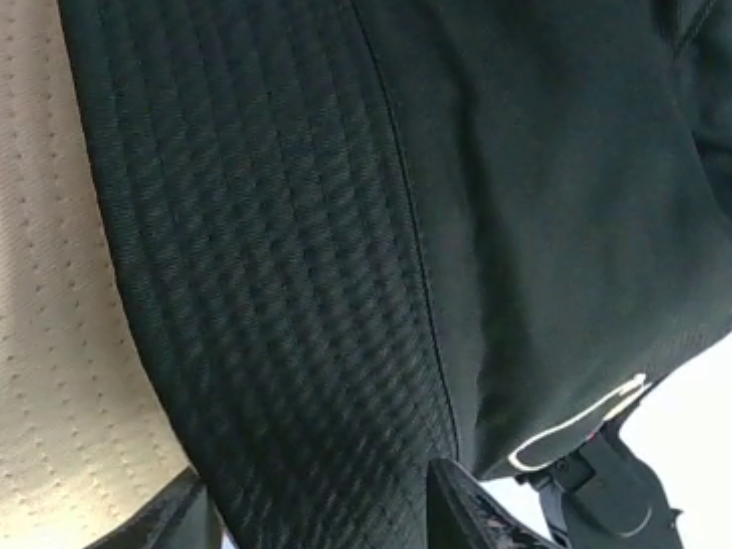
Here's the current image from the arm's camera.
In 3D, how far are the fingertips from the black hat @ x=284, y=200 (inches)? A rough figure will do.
2

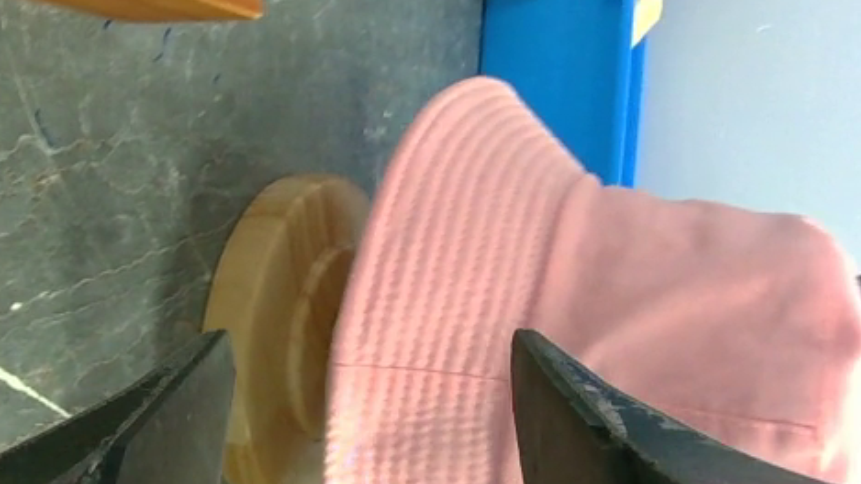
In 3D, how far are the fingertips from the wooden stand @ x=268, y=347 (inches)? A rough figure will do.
6

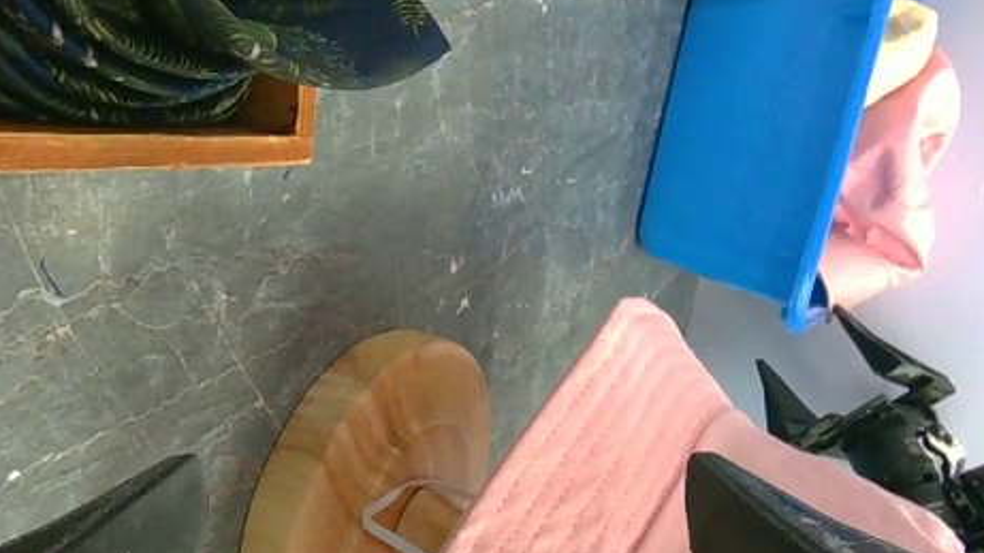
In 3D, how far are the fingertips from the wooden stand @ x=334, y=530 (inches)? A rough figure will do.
6

